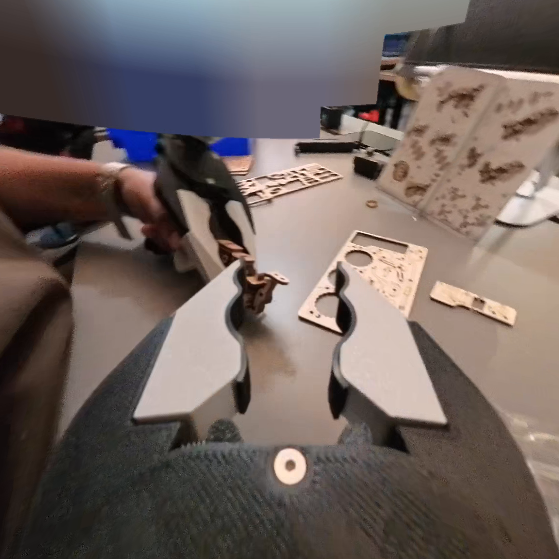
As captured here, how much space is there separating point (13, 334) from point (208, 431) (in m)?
0.187

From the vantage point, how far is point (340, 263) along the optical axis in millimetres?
131

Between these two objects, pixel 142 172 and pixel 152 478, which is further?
pixel 142 172

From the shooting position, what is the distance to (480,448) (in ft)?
0.176

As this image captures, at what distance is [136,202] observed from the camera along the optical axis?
10.93 inches

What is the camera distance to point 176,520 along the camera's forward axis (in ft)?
0.142

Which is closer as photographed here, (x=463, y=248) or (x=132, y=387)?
(x=132, y=387)

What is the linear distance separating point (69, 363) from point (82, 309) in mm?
63

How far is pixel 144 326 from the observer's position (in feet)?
0.804

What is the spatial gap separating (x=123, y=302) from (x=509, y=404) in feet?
1.099

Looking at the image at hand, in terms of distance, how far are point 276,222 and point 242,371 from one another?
0.321 m

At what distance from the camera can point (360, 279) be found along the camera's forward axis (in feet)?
0.369

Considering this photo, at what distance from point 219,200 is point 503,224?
1.217 feet

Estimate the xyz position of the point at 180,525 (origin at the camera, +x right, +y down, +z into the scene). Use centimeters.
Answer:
(-1.6, 4.0, 4.3)

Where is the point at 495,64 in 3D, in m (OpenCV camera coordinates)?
(0.257, -0.255, 0.304)

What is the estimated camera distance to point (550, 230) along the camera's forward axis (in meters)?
0.327

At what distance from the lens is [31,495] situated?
149 mm

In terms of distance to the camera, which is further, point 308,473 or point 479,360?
point 479,360

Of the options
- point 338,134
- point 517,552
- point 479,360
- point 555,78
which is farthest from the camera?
point 338,134

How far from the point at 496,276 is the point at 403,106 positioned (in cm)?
259.3

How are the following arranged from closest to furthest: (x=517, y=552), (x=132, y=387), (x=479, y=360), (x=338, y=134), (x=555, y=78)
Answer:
(x=517, y=552) → (x=132, y=387) → (x=479, y=360) → (x=555, y=78) → (x=338, y=134)

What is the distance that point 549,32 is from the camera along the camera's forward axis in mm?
266

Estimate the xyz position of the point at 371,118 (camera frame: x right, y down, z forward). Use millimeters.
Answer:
(928, -1608, 2607)
